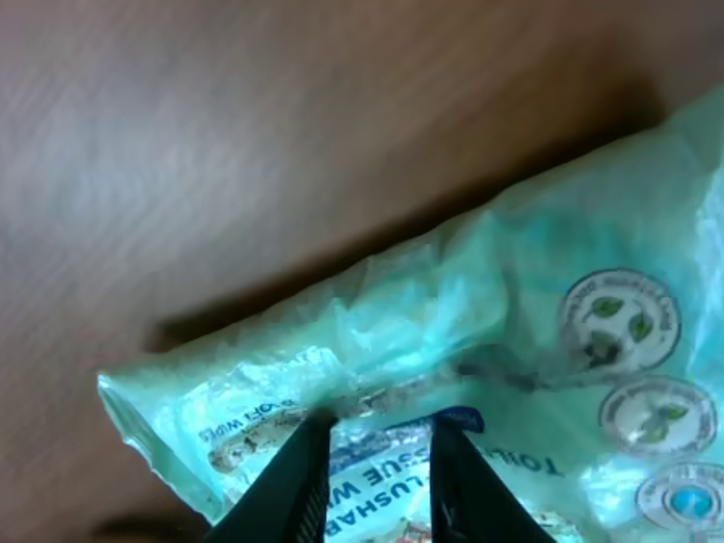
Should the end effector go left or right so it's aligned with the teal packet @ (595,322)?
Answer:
Should be right.
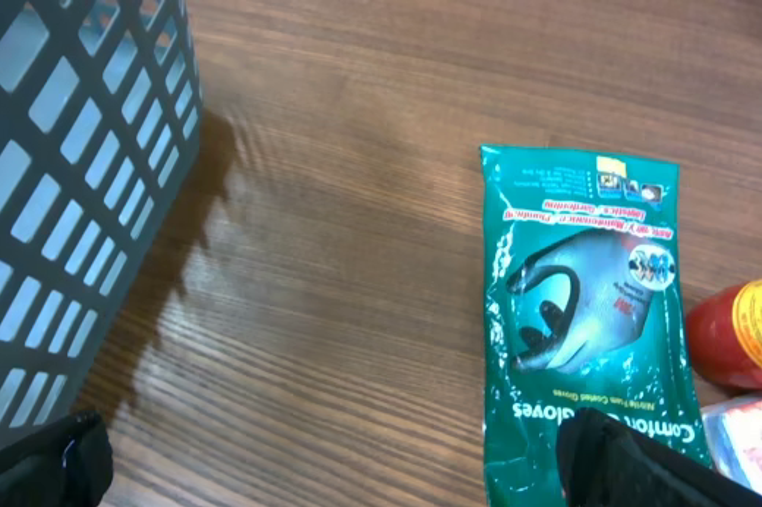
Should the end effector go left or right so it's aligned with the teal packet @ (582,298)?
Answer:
Should be right.
